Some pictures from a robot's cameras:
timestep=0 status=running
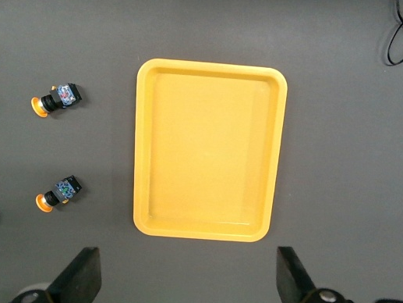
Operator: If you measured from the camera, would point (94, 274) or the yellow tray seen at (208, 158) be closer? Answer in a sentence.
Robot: Of point (94, 274) and the yellow tray seen at (208, 158), the shallower in depth is point (94, 274).
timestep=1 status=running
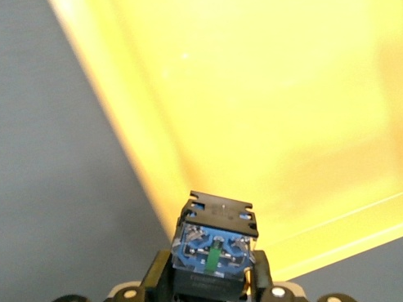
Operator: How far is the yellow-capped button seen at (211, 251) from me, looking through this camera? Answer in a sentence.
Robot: The camera sees the yellow-capped button seen at (211, 251) at a depth of 13.2 cm.
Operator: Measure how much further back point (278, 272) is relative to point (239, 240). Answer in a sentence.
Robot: The front-to-back separation from point (239, 240) back to point (278, 272) is 14.7 cm.
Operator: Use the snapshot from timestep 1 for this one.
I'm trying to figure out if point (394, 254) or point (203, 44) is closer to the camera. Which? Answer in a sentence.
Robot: For point (394, 254) versus point (203, 44), closer to the camera is point (203, 44).
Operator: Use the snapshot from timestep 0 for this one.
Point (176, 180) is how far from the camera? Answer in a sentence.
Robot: Seen from the camera, point (176, 180) lies at a depth of 59.5 cm.
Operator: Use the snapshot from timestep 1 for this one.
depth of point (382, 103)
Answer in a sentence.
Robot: The estimated depth of point (382, 103) from the camera is 26.4 cm.
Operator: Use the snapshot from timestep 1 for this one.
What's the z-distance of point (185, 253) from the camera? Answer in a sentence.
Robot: Relative to the camera, point (185, 253) sits at a depth of 13.3 cm.
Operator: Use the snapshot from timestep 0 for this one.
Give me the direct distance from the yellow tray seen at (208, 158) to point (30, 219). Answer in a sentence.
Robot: Between the yellow tray seen at (208, 158) and point (30, 219), the distance is 38.9 cm.
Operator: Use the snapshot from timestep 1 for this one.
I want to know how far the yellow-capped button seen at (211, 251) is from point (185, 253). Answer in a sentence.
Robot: Point (185, 253) lies at a distance from the yellow-capped button seen at (211, 251) of about 1.1 cm.
